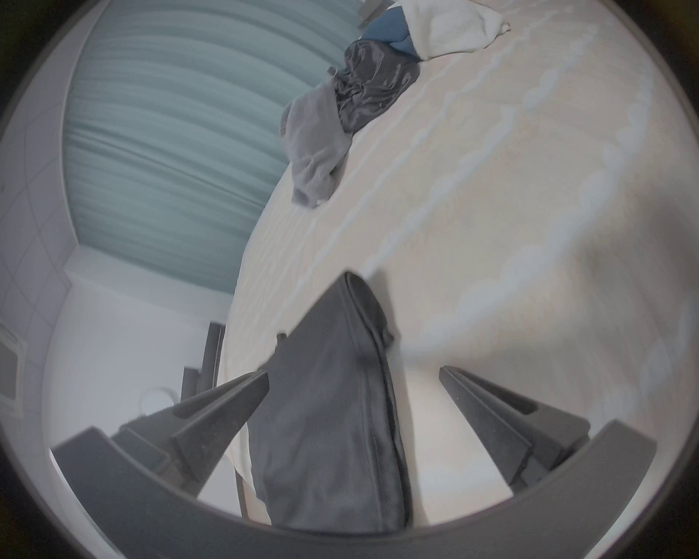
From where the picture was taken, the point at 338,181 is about 26.3 centimetres away.
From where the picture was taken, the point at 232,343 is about 66.6 centimetres away.
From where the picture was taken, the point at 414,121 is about 15.9 centimetres away.
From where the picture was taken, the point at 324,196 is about 26.8 centimetres away.
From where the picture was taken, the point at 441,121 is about 12.9 centimetres away.
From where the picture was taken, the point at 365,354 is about 11.3 centimetres away.
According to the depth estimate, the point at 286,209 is 51.2 centimetres from the camera.
